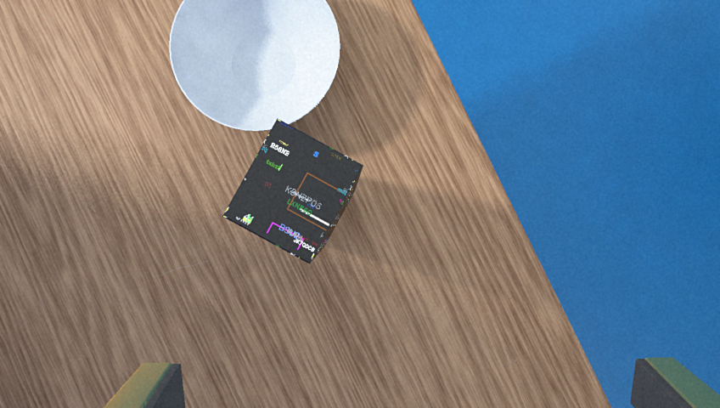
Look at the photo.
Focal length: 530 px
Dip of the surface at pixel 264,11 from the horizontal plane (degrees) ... 38
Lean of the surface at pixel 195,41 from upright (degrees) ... 41
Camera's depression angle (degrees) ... 87
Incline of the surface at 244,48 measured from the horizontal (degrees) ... 0
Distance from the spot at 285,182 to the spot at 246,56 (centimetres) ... 26.8
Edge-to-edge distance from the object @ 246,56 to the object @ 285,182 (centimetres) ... 3.2
